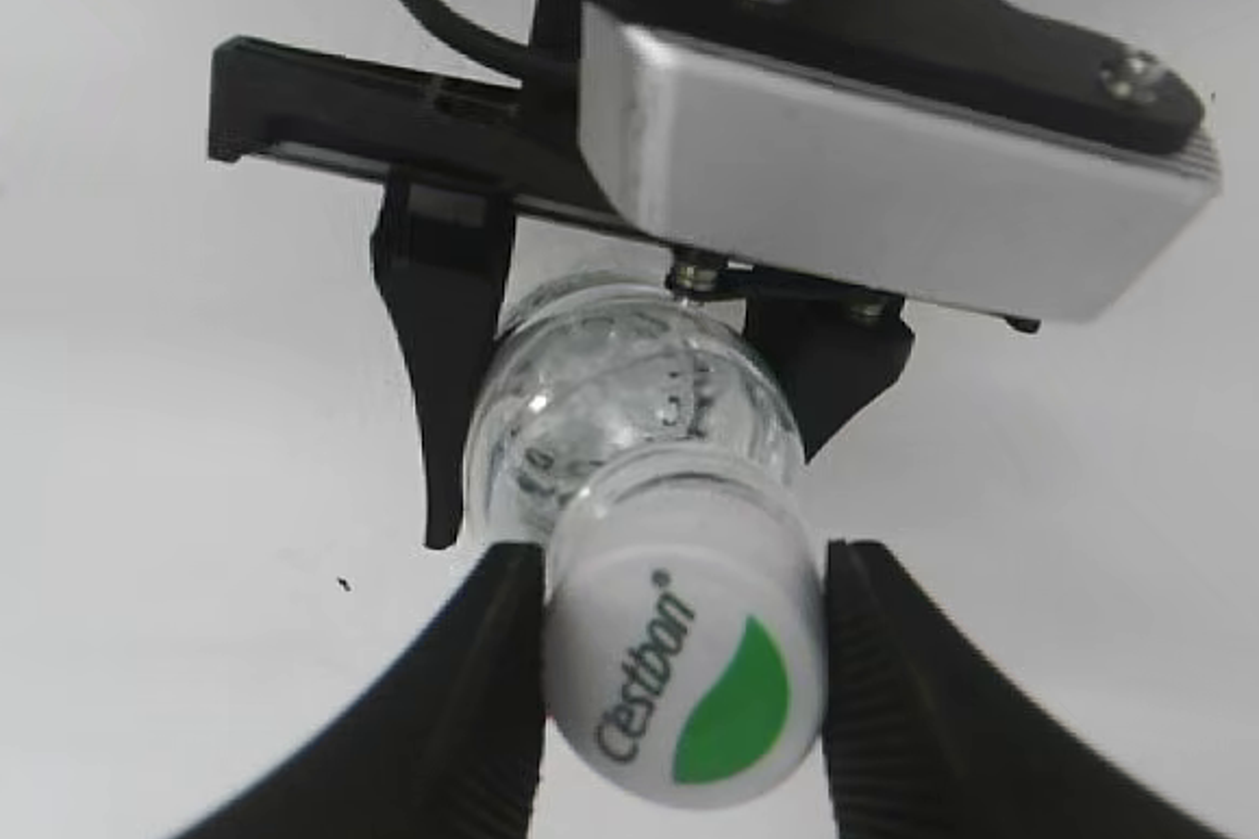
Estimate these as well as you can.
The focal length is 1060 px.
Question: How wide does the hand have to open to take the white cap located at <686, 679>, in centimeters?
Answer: 2.9 cm

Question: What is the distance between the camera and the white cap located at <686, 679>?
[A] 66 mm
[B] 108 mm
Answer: [B]

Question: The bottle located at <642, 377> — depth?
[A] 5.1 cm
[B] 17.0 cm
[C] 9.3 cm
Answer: [B]

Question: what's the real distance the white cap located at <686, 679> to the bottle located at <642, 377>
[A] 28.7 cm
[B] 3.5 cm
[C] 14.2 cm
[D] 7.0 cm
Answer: [D]

